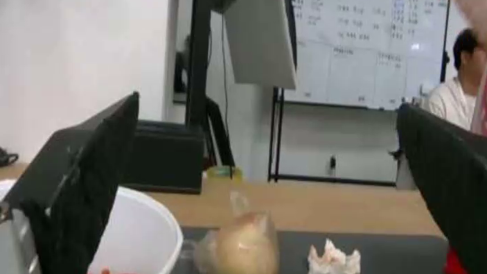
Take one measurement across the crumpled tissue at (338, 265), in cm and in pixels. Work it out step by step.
Actual span ≈ 7.1 cm
Endpoints: (308, 255), (359, 273)
Span in the image = √((359 − 308)² + (273 − 255)²) = 54 px
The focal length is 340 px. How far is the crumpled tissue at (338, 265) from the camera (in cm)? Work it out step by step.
Depth = focal length × actual span / span in the image = 340 × 7.1 / 54 = 44.7 cm
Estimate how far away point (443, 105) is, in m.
2.068
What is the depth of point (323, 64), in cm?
304.5
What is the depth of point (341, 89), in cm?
309.0
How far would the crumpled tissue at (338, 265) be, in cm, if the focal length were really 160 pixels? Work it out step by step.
Depth = focal length × actual span / span in the image = 160 × 7.1 / 54 = 21.0 cm
